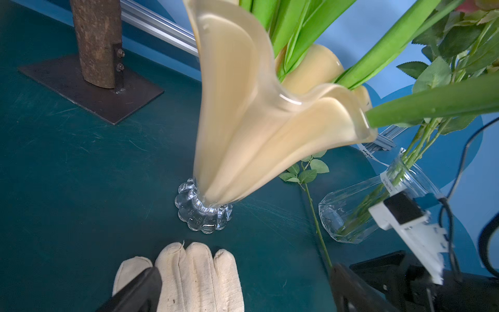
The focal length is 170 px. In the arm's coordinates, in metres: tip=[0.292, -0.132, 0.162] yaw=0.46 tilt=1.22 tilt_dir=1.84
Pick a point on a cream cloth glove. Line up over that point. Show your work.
Cream cloth glove: at (201, 285)
Spot straight below the gripper: (186, 295)
Offset right in the image ≈ 0.015 m
Offset up in the image ≈ 0.010 m
Image right, in the arm's axes = (cos(yaw), sin(yaw)) = (cos(0.46), sin(0.46)) = (0.896, 0.444)
Image up, in the arm's axes = (-sin(yaw), cos(yaw)) = (-0.444, 0.896)
Move = offset right × image right + offset up × image up = 0.015 × (0.896, 0.444) + 0.010 × (-0.444, 0.896) = (0.009, 0.016) m
Target = tip + move = (0.292, -0.132) + (0.009, 0.016) = (0.301, -0.116) m
Length of the move = √(0.009² + 0.016²) = 0.018 m
Lined up to begin with (within 0.02 m)? 0.018 < 0.02, so yes
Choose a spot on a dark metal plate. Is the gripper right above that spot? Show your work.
Dark metal plate: at (58, 74)
Spot straight below the gripper: (186, 295)
Offset right in the image ≈ -0.249 m
Offset up in the image ≈ 0.250 m
Image right, in the arm's axes = (cos(yaw), sin(yaw)) = (cos(0.46), sin(0.46)) = (0.896, 0.444)
Image up, in the arm's axes = (-sin(yaw), cos(yaw)) = (-0.444, 0.896)
Move = offset right × image right + offset up × image up = -0.249 × (0.896, 0.444) + 0.250 × (-0.444, 0.896) = (-0.334, 0.113) m
Target = tip + move = (0.292, -0.132) + (-0.334, 0.113) = (-0.042, -0.019) m
Length of the move = √((-0.334)² + 0.113²) = 0.353 m
Lined up (within 0.02 m)? 0.353 ≥ 0.02, so no
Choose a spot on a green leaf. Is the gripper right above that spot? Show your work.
Green leaf: at (307, 176)
Spot straight below the gripper: (186, 295)
Offset right in the image ≈ 0.225 m
Offset up in the image ≈ 0.222 m
Image right, in the arm's axes = (cos(yaw), sin(yaw)) = (cos(0.46), sin(0.46)) = (0.896, 0.444)
Image up, in the arm's axes = (-sin(yaw), cos(yaw)) = (-0.444, 0.896)
Move = offset right × image right + offset up × image up = 0.225 × (0.896, 0.444) + 0.222 × (-0.444, 0.896) = (0.103, 0.299) m
Target = tip + move = (0.292, -0.132) + (0.103, 0.299) = (0.395, 0.167) m
Length of the move = √(0.103² + 0.299²) = 0.316 m
Lined up (within 0.02 m)? 0.316 ≥ 0.02, so no
